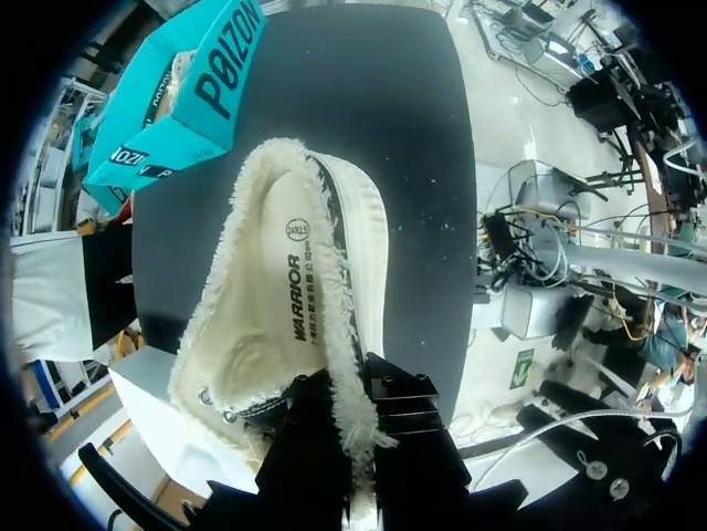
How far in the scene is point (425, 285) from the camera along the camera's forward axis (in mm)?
324

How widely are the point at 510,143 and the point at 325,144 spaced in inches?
48.28

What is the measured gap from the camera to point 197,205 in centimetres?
30.7

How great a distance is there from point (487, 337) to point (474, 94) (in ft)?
4.550

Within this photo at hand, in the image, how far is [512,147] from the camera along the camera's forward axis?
96.3cm

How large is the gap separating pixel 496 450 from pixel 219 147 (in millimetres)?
2166

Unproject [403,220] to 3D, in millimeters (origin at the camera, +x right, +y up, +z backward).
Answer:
(54, 74, -313)

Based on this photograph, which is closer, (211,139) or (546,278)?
(211,139)

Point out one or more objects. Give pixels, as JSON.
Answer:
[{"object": "shoe", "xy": [289, 300]}]

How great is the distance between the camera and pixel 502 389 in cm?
118.3

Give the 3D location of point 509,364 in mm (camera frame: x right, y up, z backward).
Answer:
(895, -554, -1155)

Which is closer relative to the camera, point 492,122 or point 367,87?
point 367,87

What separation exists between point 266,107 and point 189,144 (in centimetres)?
14.1

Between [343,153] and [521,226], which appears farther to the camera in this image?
[521,226]

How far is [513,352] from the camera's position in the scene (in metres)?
1.142

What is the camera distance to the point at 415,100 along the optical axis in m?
0.287

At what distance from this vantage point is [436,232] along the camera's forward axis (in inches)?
12.39

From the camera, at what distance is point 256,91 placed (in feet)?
0.917
